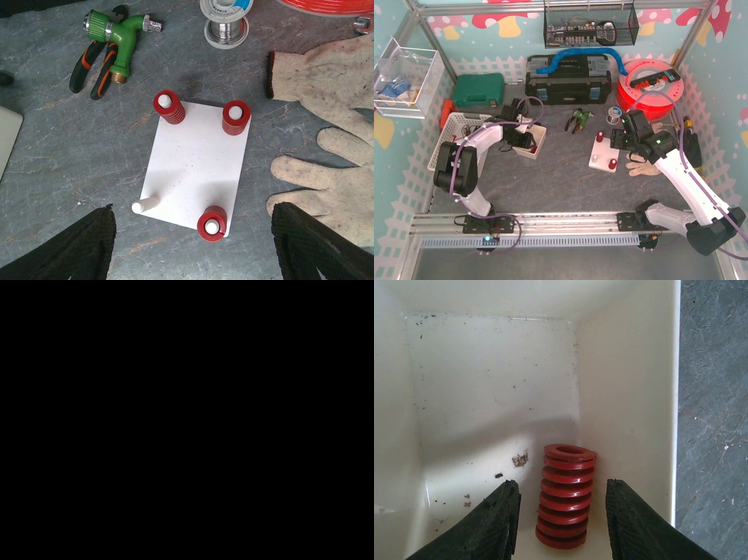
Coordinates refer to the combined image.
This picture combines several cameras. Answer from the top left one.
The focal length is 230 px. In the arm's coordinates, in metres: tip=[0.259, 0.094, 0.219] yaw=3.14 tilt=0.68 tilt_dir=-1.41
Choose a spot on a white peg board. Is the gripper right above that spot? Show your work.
White peg board: at (195, 163)
Spot straight below the gripper: (209, 195)
Offset right in the picture ≈ -0.016 m
Offset up in the picture ≈ 0.041 m
Picture right, in the arm's axes = (cos(yaw), sin(yaw)) = (cos(3.14), sin(3.14)) = (-1.000, 0.002)
Picture up, in the arm's axes = (-sin(yaw), cos(yaw)) = (-0.002, -1.000)
Move = offset right × picture right + offset up × picture up = -0.016 × (-1.000, 0.002) + 0.041 × (-0.002, -1.000) = (0.016, -0.041) m
New position = tip + move = (0.259, 0.094) + (0.016, -0.041) = (0.275, 0.053) m
Length of the move = √(0.016² + (-0.041)²) = 0.044 m
Lined up (within 0.02 m)? 0.044 ≥ 0.02, so no
